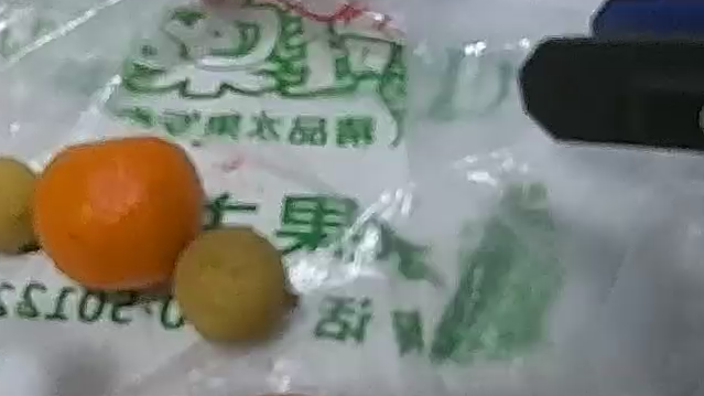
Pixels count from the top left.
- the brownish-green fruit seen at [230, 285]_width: 2.3 centimetres.
